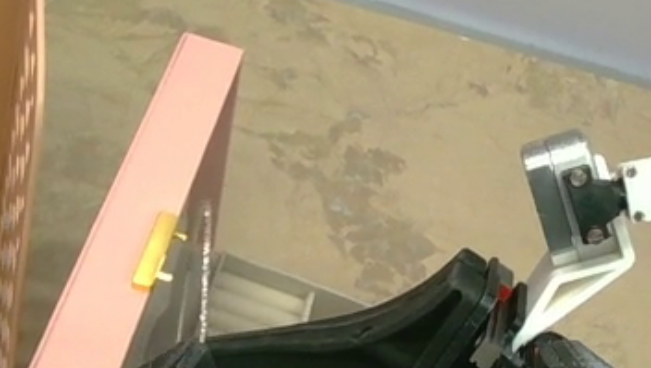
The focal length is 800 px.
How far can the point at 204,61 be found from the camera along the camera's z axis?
14.00 inches

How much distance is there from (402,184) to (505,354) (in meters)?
0.46

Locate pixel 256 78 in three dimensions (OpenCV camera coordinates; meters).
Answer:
(-0.056, -0.089, 0.698)

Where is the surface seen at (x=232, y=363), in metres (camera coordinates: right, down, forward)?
(-0.032, 0.064, 0.286)

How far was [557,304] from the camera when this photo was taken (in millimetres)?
250

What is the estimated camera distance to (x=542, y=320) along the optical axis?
250mm

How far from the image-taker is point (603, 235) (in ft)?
0.79

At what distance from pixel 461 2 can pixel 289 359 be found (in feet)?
2.09

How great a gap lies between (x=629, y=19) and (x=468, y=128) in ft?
0.88

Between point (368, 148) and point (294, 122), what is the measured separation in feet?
0.23

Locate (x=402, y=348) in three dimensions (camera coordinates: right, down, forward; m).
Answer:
(0.026, 0.056, 0.266)

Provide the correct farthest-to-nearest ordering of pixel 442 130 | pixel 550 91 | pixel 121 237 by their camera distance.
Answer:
pixel 550 91
pixel 442 130
pixel 121 237

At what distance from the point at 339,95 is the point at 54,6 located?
24.0cm

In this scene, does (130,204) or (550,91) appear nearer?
(130,204)

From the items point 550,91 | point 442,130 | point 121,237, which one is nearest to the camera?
point 121,237

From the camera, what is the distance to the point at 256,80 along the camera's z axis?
2.284ft

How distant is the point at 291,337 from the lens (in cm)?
28.3

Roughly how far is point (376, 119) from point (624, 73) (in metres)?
0.38

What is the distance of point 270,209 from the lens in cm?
63.1

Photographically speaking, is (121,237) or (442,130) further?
(442,130)

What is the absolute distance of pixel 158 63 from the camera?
66.6 centimetres

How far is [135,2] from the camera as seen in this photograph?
2.274 feet
